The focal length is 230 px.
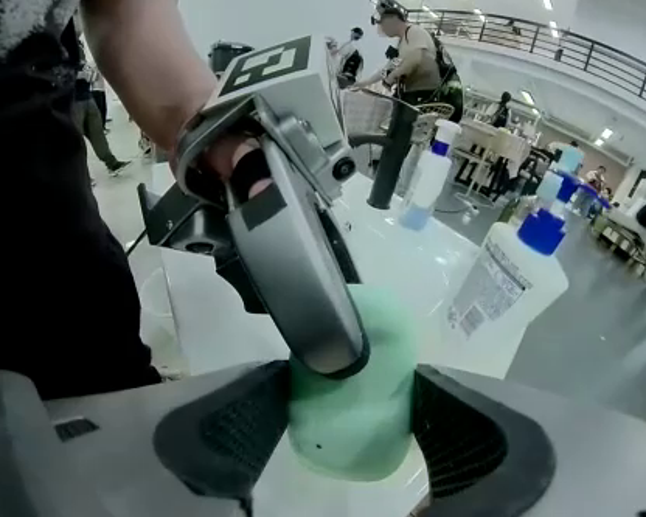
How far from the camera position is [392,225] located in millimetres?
367

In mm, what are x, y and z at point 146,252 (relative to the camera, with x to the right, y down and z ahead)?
(-1051, -30, 1255)

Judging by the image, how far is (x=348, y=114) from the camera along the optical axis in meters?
1.602

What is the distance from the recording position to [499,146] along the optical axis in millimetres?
1768

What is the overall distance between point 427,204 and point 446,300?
0.466 ft

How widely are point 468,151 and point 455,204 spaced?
828 mm

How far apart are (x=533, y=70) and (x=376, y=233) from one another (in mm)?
6326

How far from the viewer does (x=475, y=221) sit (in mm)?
1645

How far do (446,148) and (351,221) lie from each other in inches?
7.19

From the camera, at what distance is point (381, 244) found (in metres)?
0.337

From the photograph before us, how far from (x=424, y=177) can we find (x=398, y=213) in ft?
0.289

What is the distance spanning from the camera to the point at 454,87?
5.246ft

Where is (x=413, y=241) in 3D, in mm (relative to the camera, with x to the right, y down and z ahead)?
(138, -26, 340)

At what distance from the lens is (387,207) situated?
1.309 ft

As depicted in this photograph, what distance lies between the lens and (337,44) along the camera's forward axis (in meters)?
3.276

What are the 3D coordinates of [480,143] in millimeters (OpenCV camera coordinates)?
(1541, -1143, 1882)

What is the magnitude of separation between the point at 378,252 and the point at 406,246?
0.046 meters

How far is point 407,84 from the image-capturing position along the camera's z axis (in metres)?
1.583
